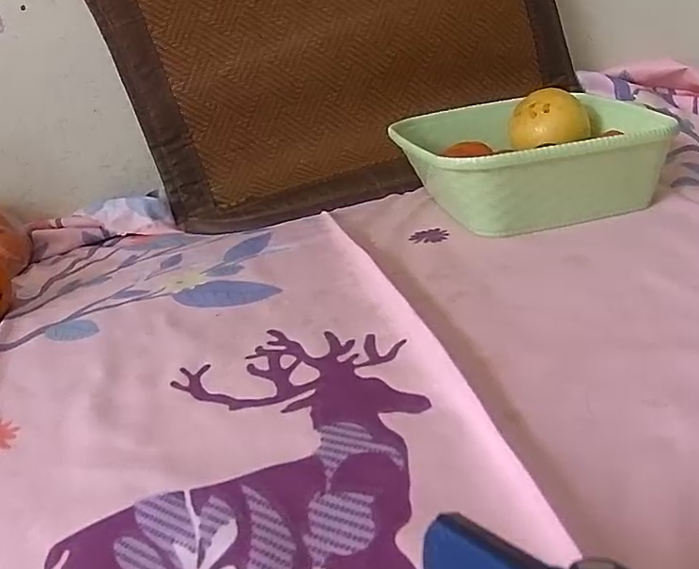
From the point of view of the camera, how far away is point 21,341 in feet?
1.31

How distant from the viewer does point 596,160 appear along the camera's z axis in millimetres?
396

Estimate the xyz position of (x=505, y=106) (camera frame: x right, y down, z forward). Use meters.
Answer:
(0.128, -0.142, 0.541)

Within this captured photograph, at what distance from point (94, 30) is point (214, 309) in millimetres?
304

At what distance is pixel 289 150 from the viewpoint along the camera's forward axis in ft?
1.96

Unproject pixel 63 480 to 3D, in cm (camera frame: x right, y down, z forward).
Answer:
(-12.0, 8.2, 27.0)

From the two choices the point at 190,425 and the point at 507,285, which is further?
the point at 507,285

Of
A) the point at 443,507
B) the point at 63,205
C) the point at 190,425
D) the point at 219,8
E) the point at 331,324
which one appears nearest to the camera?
the point at 443,507

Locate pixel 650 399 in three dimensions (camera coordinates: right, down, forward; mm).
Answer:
(123, 42, 262)

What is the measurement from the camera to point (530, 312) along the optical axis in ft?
1.09

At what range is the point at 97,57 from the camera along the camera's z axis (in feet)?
1.80

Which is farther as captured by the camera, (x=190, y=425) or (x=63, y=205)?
(x=63, y=205)

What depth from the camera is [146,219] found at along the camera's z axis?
56.8cm

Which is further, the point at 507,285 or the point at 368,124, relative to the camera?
the point at 368,124

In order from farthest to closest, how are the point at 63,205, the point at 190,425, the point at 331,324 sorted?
the point at 63,205
the point at 331,324
the point at 190,425

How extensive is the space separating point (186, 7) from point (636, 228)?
1.266 feet

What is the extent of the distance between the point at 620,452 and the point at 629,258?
0.16 meters

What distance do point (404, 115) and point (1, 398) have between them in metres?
0.42

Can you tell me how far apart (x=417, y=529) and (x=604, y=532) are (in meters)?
0.06

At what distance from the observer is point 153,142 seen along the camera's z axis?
58.1cm

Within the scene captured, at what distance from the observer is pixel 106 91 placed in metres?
0.56

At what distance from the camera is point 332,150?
60.1cm

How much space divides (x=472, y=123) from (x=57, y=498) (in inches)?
16.30
